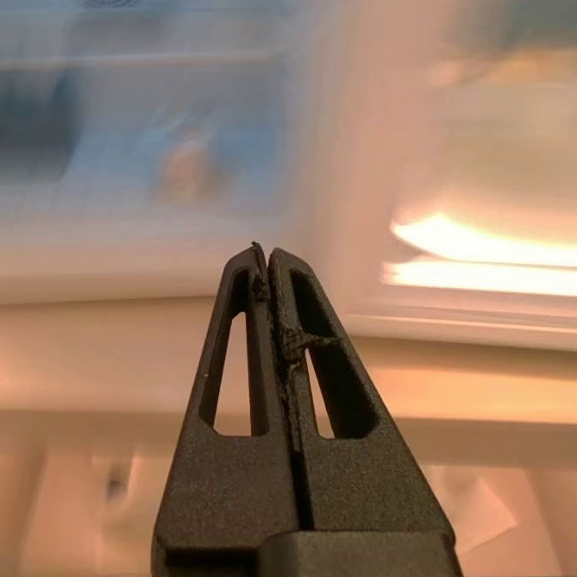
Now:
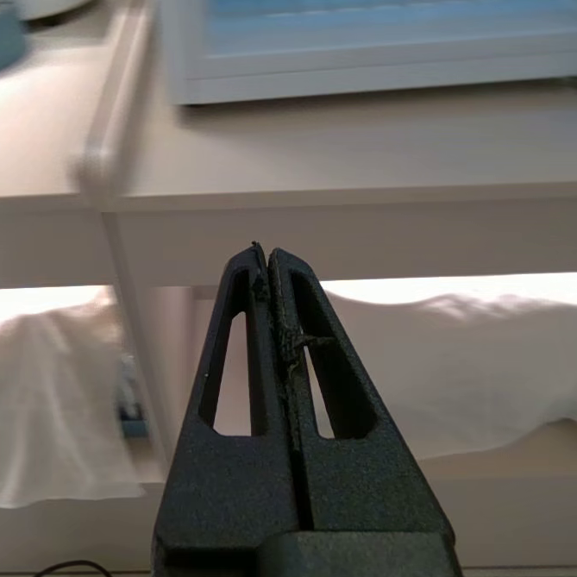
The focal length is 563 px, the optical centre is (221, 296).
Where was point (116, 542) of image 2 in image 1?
out of view
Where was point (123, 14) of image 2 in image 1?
out of view
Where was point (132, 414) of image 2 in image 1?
out of view
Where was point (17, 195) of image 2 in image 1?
out of view
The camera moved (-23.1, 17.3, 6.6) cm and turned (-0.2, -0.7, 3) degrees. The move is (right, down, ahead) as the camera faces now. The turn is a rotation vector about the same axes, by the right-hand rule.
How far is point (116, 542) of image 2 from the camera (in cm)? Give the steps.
Same point in image 1: out of view, so can't triangulate
Depth by eye: about 93.8 cm
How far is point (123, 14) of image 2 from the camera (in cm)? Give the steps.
Same point in image 1: out of view, so can't triangulate
Depth by eye: about 57.2 cm
